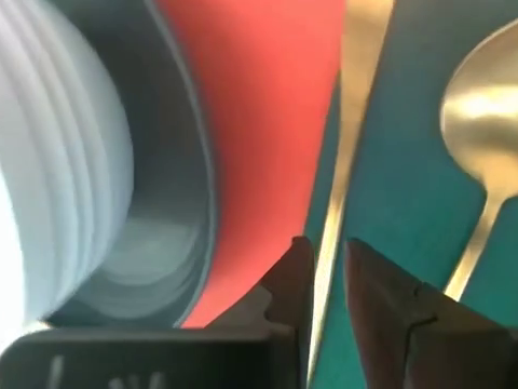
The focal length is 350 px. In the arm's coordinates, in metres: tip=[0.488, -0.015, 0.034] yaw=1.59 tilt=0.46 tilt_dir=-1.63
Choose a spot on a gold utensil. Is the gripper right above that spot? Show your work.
Gold utensil: pixel (354, 119)
Spot straight below the gripper: (361, 219)
Gap right in the image ~ -0.005 m
Gap up in the image ~ 0.038 m
Image right, in the arm's axes = (cos(yaw), sin(yaw)) = (cos(1.59), sin(1.59)) = (-0.019, 1.000)
Image up, in the arm's axes = (-sin(yaw), cos(yaw)) = (-1.000, -0.019)
Move = gap right * image right + gap up * image up = -0.005 * (-0.019, 1.000) + 0.038 * (-1.000, -0.019) = (-0.038, -0.006) m
New position = tip + move = (0.488, -0.015) + (-0.038, -0.006) = (0.450, -0.021) m
Length of the move = sqrt((-0.038)**2 + (-0.006)**2) = 0.038 m
Lined up (within 0.02 m)? 0.038 >= 0.02, so no
